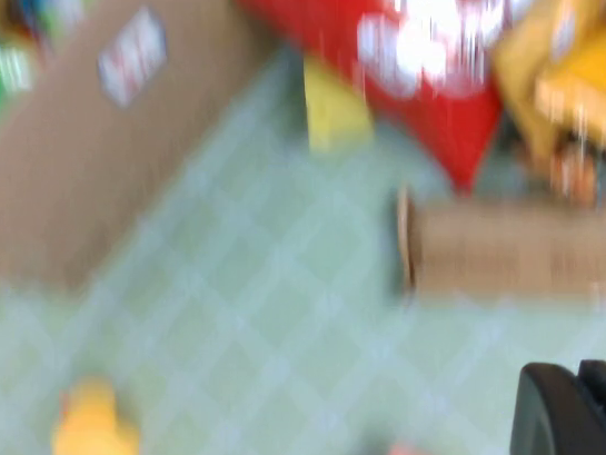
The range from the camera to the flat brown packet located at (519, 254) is 14 inches.
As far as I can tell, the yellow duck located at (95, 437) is 16 inches from the camera.
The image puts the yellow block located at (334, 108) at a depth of 15 inches.
